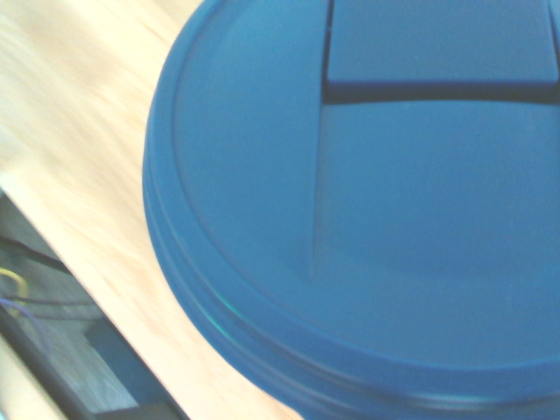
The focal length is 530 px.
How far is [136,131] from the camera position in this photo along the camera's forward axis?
43.8cm

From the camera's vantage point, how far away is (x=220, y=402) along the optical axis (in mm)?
379

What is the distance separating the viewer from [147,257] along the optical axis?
413 millimetres

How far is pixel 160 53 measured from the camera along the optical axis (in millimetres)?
452

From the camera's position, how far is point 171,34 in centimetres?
45.6
